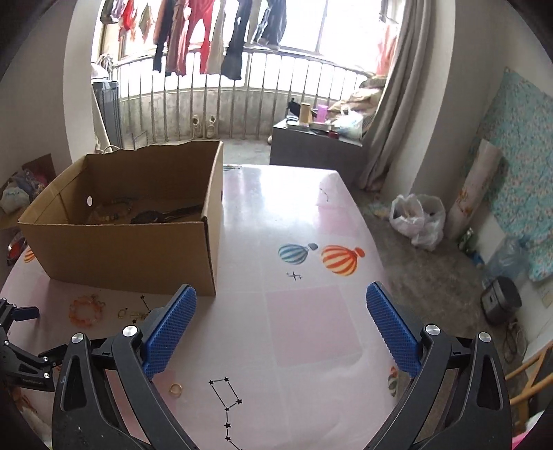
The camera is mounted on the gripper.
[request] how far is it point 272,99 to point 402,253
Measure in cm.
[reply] approx. 198.3 cm
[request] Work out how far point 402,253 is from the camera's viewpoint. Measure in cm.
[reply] approx. 106.1 cm
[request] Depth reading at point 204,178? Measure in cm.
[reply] approx. 34.8 cm
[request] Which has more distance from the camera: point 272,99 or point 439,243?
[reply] point 272,99
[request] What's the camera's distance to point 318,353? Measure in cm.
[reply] approx. 19.4 cm
